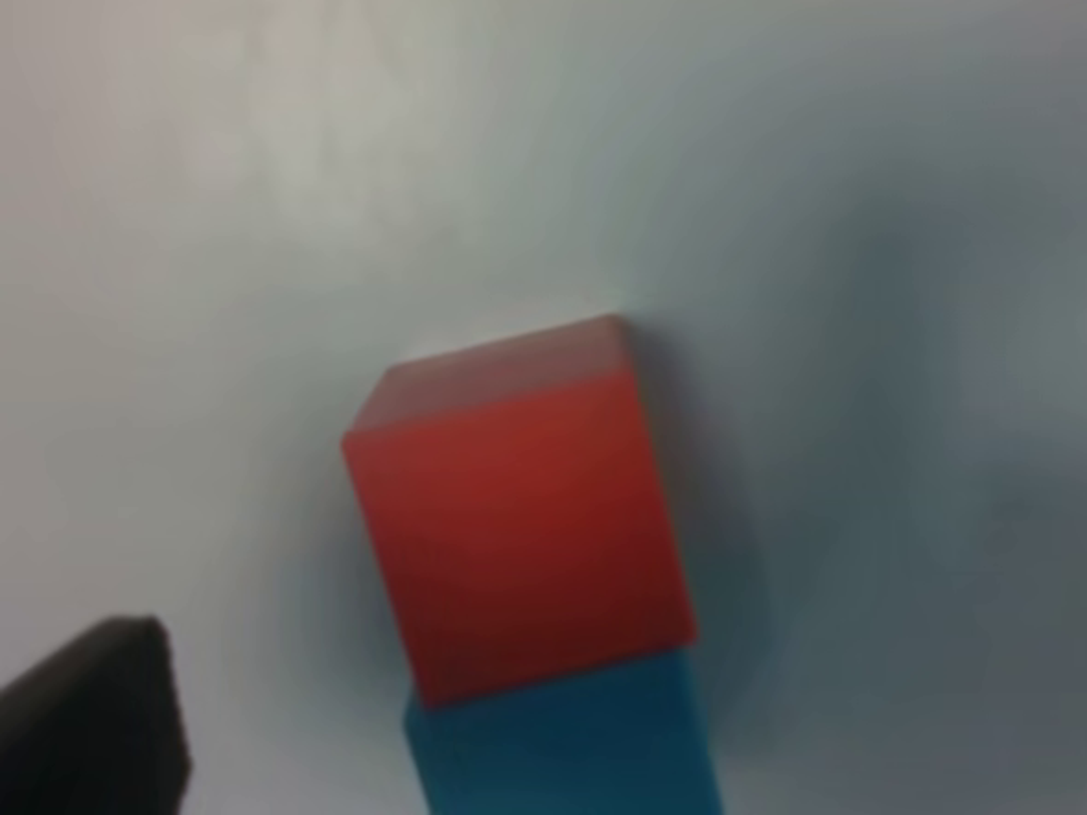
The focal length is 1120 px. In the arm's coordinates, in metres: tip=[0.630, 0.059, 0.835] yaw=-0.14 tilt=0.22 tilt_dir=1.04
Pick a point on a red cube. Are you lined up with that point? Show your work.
Red cube: pixel (502, 460)
Spot straight below the gripper: (574, 519)
Gap right in the image ≈ -0.010 m
Gap up in the image ≈ 0.009 m
Image right, in the arm's axes = (cos(yaw), sin(yaw)) = (cos(-0.14), sin(-0.14)) = (0.990, -0.140)
Image up, in the arm's axes = (-sin(yaw), cos(yaw)) = (0.140, 0.990)
Move = gap right · image right + gap up · image up = -0.010 · (0.990, -0.140) + 0.009 · (0.140, 0.990) = (-0.009, 0.010) m
New position = tip + move = (0.630, 0.059) + (-0.009, 0.010) = (0.621, 0.069) m
Distance to move = √((-0.009)² + 0.010²) = 0.013 m
Lined up (within 0.02 m)? 0.013 < 0.02, so yes
